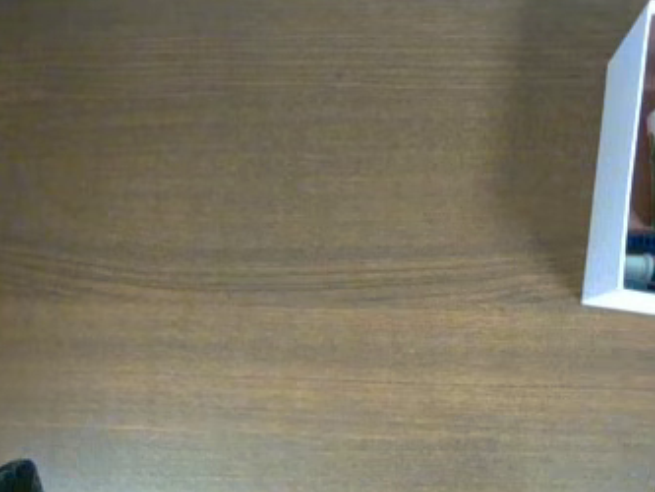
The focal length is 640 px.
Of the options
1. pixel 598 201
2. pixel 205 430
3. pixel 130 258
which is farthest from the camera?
pixel 130 258

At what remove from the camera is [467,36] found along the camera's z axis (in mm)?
513

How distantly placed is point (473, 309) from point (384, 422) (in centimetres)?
10.6

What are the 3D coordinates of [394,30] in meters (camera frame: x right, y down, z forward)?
(0.055, -0.175, 0.524)

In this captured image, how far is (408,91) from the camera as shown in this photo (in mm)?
512

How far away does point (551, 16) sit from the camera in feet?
1.657

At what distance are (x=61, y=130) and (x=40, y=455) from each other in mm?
265

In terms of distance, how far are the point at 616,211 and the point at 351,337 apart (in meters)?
0.208

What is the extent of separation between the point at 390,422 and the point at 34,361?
288 millimetres

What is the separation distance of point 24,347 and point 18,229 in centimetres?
9.8

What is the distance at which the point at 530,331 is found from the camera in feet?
1.520

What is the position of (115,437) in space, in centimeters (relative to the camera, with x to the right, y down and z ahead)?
(-16.4, 14.9, 49.8)

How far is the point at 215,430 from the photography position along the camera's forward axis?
487 millimetres

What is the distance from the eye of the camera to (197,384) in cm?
49.6

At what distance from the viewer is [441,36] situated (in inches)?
20.34

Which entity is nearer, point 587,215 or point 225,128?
point 587,215

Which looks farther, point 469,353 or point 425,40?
point 425,40

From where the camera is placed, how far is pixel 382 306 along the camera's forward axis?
48.4 cm

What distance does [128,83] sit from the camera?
55.3 centimetres

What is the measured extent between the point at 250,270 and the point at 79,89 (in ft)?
0.724

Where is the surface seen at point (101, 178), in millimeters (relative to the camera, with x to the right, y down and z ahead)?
(-186, -56, 541)

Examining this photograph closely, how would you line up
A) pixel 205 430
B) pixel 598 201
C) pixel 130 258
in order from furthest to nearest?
pixel 130 258 → pixel 205 430 → pixel 598 201
